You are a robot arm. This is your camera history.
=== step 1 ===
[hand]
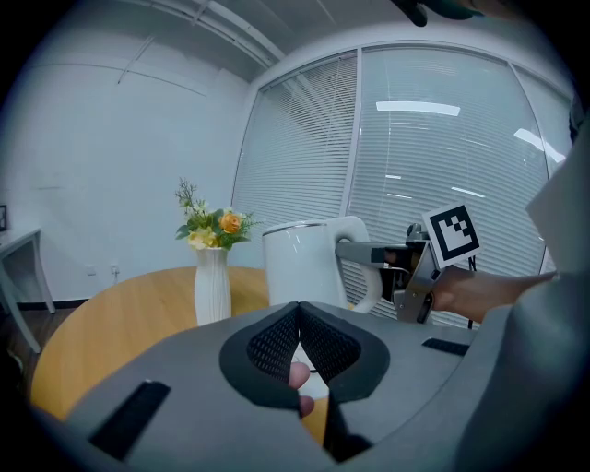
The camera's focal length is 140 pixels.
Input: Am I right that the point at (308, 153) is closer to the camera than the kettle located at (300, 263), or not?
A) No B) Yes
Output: A
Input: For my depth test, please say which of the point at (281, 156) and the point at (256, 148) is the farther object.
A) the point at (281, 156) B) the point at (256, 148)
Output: B
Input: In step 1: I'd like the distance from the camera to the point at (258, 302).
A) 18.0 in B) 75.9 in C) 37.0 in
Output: A
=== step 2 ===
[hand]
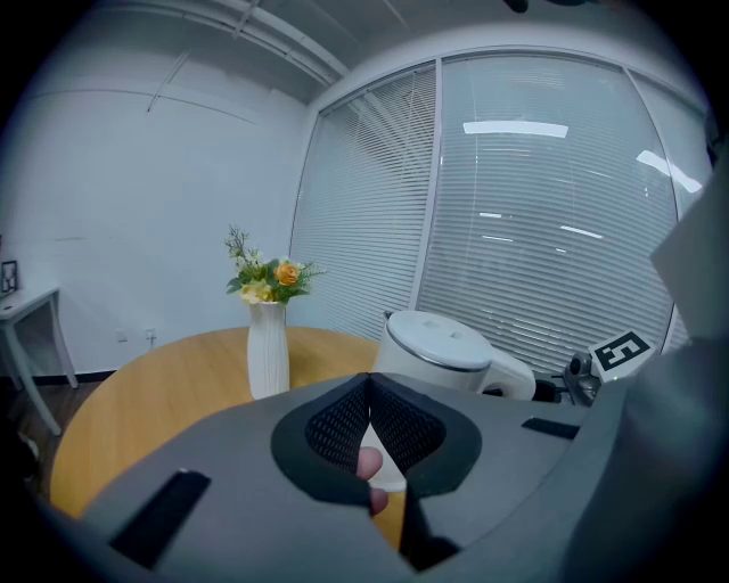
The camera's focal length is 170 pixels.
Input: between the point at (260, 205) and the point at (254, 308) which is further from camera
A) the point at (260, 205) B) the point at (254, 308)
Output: A
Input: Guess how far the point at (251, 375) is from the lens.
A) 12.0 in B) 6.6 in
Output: A
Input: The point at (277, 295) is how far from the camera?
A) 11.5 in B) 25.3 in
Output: A
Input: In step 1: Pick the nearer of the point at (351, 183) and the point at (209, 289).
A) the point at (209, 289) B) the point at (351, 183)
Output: A
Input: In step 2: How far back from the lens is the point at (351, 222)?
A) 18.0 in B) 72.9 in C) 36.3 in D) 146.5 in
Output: C
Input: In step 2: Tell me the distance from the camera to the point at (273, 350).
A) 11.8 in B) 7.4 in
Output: A
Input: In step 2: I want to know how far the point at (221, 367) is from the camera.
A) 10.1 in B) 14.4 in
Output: B
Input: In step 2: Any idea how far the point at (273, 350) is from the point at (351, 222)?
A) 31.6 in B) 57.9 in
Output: A
